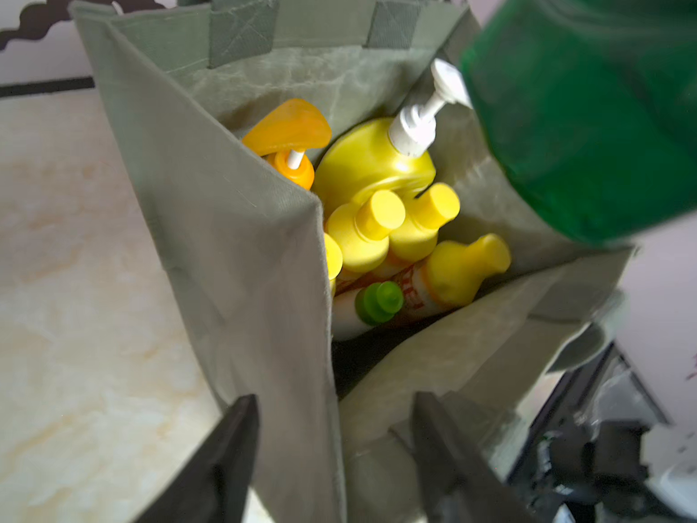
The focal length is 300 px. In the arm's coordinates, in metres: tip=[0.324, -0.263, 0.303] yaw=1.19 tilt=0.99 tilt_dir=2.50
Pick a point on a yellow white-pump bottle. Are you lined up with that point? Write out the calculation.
Yellow white-pump bottle: at (370, 165)
Spot straight below the gripper: (239, 409)
Error right in the picture: about 0.065 m
Error up in the picture: about 0.174 m
Picture right, in the arm's axes = (cos(yaw), sin(yaw)) = (cos(1.19), sin(1.19)) = (0.372, 0.928)
Picture up, in the arm's axes = (-sin(yaw), cos(yaw)) = (-0.928, 0.372)
Move = error right * picture right + error up * picture up = 0.065 * (0.372, 0.928) + 0.174 * (-0.928, 0.372) = (-0.137, 0.125) m
Goal = tip + move = (0.324, -0.263) + (-0.137, 0.125) = (0.187, -0.138) m
Distance to move = sqrt((-0.137)^2 + 0.125^2) = 0.185 m
Lined up (within 0.02 m)? 0.185 >= 0.02, so no
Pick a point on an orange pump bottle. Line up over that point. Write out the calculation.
Orange pump bottle: at (289, 127)
Spot straight below the gripper: (239, 409)
Error right in the picture: about -0.017 m (as if seen from straight overhead; perspective puts the point's pixel right of the landing spot)
Error up in the picture: about 0.131 m
Picture right, in the arm's axes = (cos(yaw), sin(yaw)) = (cos(1.19), sin(1.19)) = (0.372, 0.928)
Picture up, in the arm's axes = (-sin(yaw), cos(yaw)) = (-0.928, 0.372)
Move = error right * picture right + error up * picture up = -0.017 * (0.372, 0.928) + 0.131 * (-0.928, 0.372) = (-0.128, 0.033) m
Goal = tip + move = (0.324, -0.263) + (-0.128, 0.033) = (0.196, -0.230) m
Distance to move = sqrt((-0.128)^2 + 0.033^2) = 0.132 m
Already lined up (within 0.02 m)? 0.132 >= 0.02, so no
